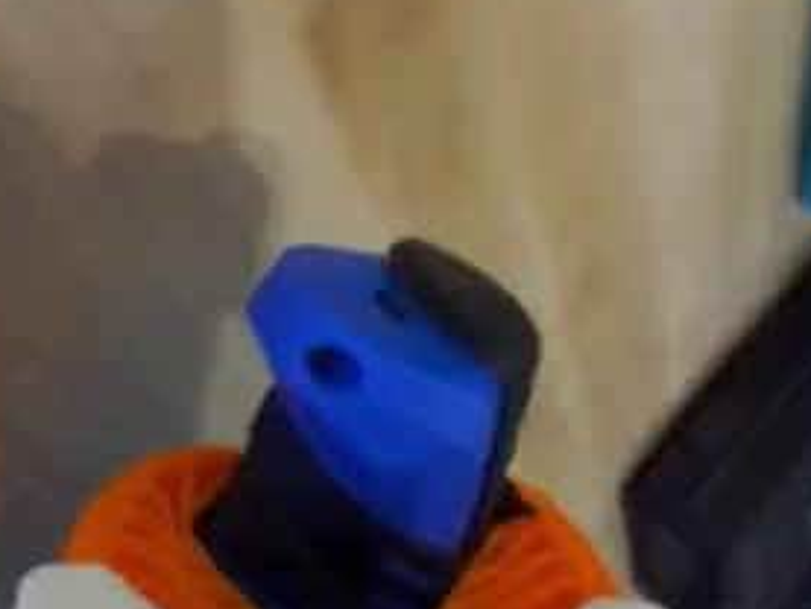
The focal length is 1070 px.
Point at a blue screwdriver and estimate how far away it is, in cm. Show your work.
Pixel: (379, 443)
Edges: (228, 483), (474, 548)
Apparent span = sqrt((474 - 228)^2 + (548 - 483)^2) = 254 px
Physical span: about 3.9 cm
Depth = focal length * physical span / apparent span = 1070 * 3.9 / 254 = 16.4 cm
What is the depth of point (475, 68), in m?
0.230
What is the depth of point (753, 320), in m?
0.484
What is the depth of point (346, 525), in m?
0.160
